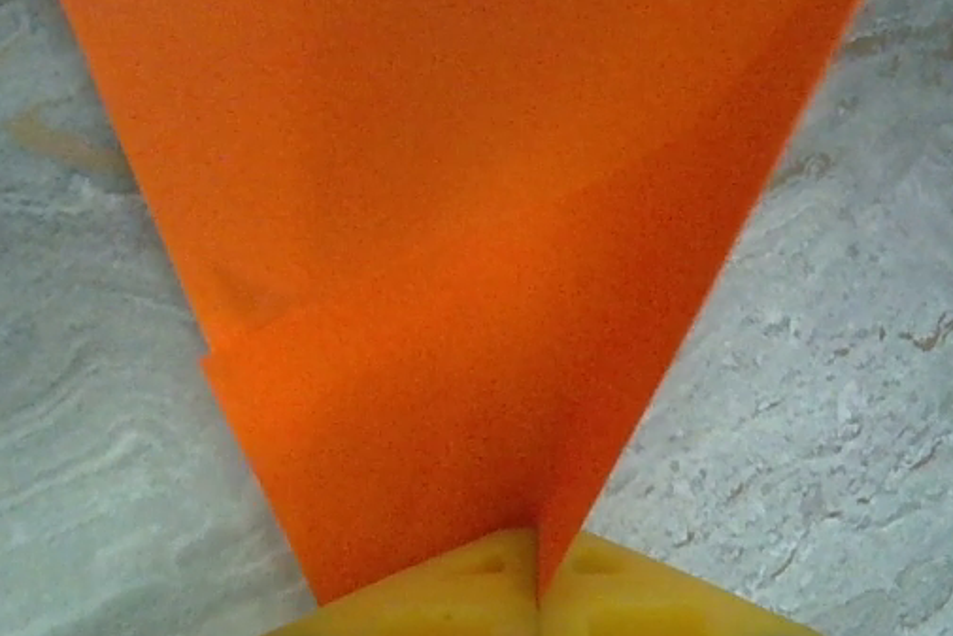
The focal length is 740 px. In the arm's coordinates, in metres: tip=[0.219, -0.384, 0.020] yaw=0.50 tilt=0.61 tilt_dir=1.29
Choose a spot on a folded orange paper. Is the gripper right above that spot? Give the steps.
Folded orange paper: pixel (478, 159)
Spot straight below the gripper: (521, 560)
Offset right in the picture ~ -0.008 m
Offset up in the picture ~ 0.051 m
Picture right, in the arm's axes = (cos(yaw), sin(yaw)) = (cos(0.50), sin(0.50)) = (0.878, 0.479)
Picture up, in the arm's axes = (-sin(yaw), cos(yaw)) = (-0.479, 0.878)
Move = offset right * picture right + offset up * picture up = -0.008 * (0.878, 0.479) + 0.051 * (-0.479, 0.878) = (-0.031, 0.041) m
Goal = tip + move = (0.219, -0.384) + (-0.031, 0.041) = (0.188, -0.343) m
Length of the move = sqrt((-0.031)**2 + 0.041**2) = 0.051 m
Lined up (within 0.02 m)? 0.051 >= 0.02, so no
